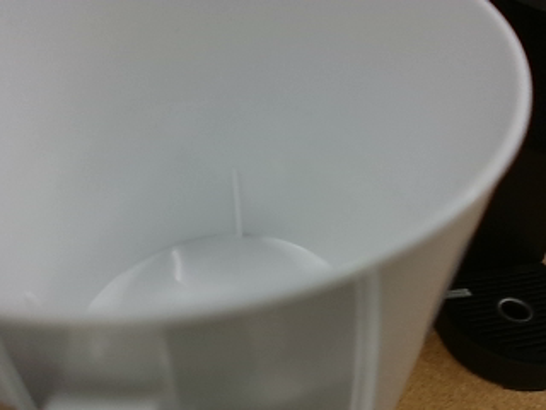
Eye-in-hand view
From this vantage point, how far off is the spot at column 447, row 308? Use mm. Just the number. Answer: 438
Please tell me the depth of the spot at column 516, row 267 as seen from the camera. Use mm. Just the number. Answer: 484
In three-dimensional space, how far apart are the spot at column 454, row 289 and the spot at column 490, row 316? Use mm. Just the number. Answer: 38
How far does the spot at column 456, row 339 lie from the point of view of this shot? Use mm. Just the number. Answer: 422
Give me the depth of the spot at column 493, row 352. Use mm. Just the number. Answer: 399
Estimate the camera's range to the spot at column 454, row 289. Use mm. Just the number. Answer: 457
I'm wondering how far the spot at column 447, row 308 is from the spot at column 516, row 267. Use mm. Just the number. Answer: 94
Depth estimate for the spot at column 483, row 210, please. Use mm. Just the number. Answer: 433
